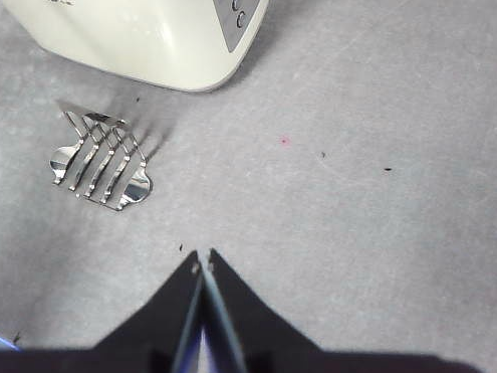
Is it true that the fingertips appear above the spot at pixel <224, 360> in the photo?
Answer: Yes.
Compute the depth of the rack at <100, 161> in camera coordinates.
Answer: Around 443 mm.
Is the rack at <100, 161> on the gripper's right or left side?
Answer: I'm going with left.
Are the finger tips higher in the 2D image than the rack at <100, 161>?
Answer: No.
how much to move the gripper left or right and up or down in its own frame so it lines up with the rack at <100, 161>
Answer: Move 101 mm left and 76 mm down.
